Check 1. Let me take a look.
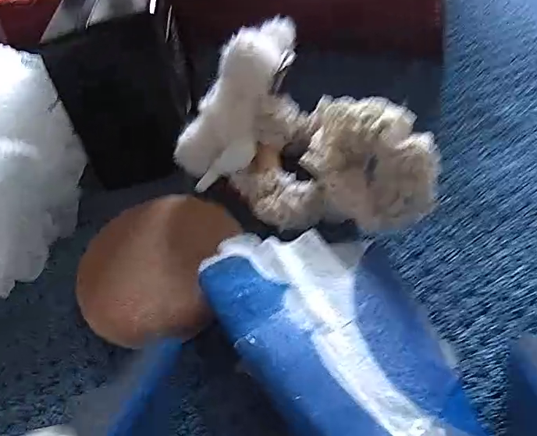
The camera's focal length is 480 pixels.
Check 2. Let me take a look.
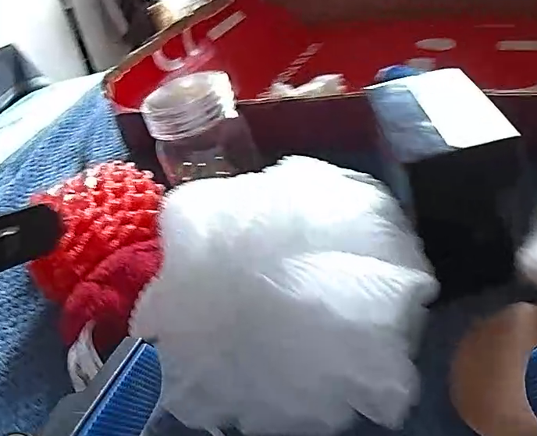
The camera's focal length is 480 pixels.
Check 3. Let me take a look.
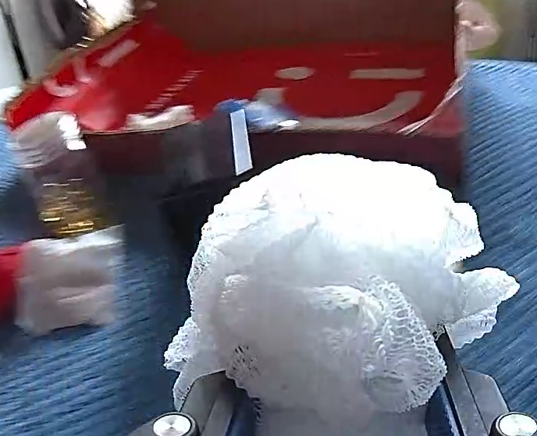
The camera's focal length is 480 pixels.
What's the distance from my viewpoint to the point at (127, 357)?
about 0.215 metres
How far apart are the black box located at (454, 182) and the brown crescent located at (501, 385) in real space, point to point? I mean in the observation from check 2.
about 0.067 metres
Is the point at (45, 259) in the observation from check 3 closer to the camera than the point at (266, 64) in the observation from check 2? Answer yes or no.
yes
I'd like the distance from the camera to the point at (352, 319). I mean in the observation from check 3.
about 0.083 metres
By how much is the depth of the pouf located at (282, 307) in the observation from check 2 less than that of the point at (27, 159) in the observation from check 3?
0.129 metres
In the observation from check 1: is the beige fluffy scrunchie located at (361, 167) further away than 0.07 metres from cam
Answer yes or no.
yes
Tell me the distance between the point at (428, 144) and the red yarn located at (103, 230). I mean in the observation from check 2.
about 0.147 metres
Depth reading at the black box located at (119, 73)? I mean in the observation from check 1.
about 0.150 metres
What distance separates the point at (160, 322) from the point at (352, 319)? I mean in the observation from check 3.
about 0.165 metres
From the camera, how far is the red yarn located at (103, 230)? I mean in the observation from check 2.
about 0.214 metres
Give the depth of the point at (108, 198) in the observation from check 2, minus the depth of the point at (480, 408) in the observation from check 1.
0.114 metres
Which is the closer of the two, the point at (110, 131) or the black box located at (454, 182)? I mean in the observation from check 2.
the black box located at (454, 182)
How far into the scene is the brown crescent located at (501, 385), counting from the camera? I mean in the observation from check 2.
about 0.130 metres
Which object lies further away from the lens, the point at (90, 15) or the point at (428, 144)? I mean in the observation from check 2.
the point at (90, 15)
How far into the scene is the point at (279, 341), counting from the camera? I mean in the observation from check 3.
about 0.086 metres
